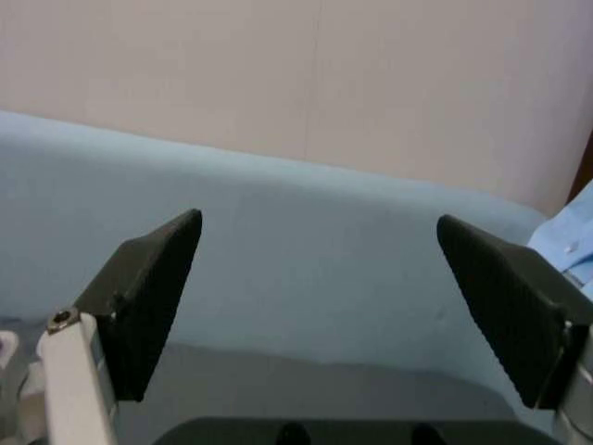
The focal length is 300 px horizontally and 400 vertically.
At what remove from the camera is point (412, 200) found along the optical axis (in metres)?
0.742

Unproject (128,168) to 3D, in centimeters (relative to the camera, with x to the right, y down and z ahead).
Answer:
(-40.0, -10.1, 72.3)

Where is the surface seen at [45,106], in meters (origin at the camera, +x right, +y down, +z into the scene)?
(-0.591, -0.210, 0.709)

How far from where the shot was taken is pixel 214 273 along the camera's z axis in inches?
31.07

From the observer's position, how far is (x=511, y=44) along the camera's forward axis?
2.315 feet

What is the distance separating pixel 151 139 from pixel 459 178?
770 mm

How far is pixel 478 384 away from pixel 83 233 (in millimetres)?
1095

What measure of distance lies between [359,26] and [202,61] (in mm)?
370

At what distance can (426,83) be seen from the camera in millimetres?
718

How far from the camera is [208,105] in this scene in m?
0.718

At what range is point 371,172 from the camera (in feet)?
2.477

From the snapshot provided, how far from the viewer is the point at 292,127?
731 millimetres

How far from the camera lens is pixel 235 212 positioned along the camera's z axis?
0.747 m

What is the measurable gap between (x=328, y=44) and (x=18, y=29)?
0.700 m

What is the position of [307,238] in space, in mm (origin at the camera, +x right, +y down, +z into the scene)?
(34, 28, 762)

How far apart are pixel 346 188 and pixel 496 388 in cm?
57.8

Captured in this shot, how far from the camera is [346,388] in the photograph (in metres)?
0.776

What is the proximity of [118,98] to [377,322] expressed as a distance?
30.64 inches
